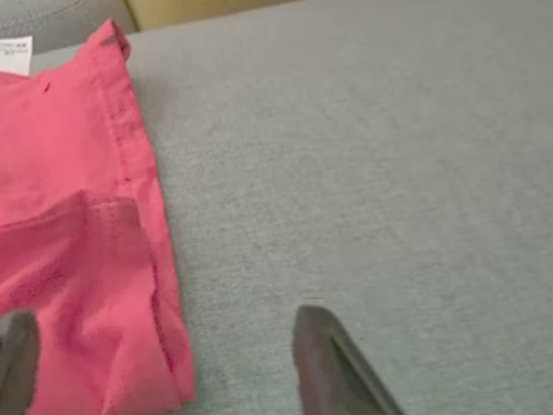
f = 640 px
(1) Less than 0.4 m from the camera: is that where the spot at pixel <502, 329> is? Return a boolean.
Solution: true
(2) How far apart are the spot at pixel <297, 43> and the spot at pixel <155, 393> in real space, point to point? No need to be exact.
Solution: 25 cm
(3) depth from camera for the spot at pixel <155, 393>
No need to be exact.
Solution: 16 cm
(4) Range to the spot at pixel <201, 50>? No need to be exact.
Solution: 36 cm
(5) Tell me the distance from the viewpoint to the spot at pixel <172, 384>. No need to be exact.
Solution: 16 cm
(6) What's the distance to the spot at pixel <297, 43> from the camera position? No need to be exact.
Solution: 36 cm
